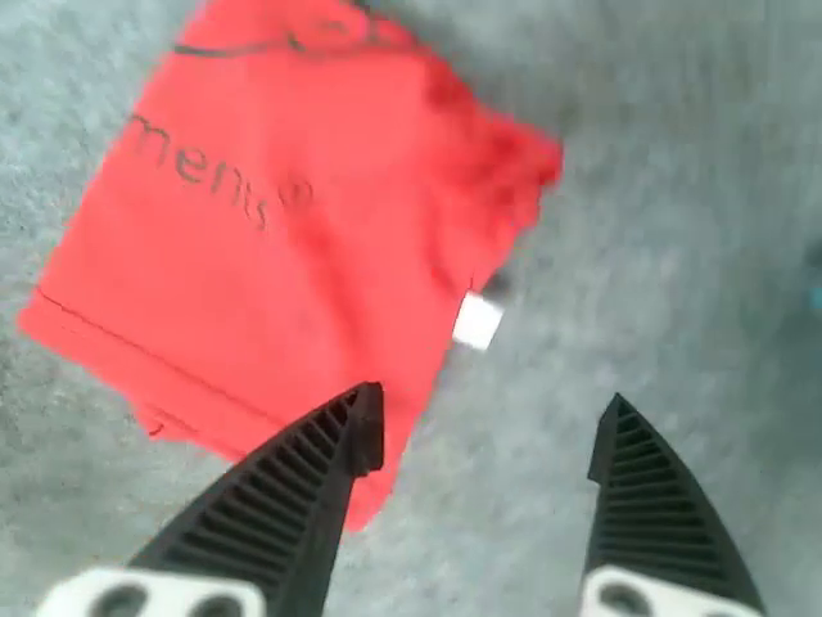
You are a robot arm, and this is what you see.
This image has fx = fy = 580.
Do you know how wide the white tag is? 1.6 cm
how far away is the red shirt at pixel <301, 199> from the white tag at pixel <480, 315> 8.1 cm
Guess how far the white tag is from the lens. 22.2 cm
